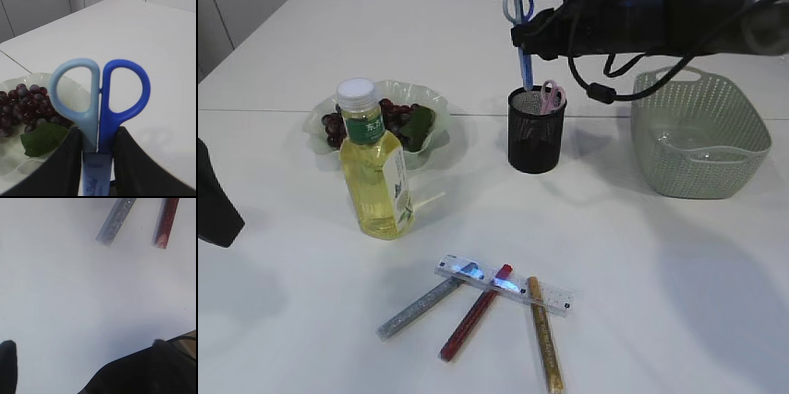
[request] The glue sticks at (170,205) sits on which side of the fingers, left or right?
(1) right (2) left
[reply] (1) right
[request] What's the along-axis gap between the gripper tips and the glue sticks at (170,205)?
(1) 243 millimetres (2) 507 millimetres
[reply] (1) 243 millimetres
[request] Is moving up or moving down in the wrist cam view what aims the gripper at the glue sticks at (170,205)?
(1) up (2) down
[reply] (1) up
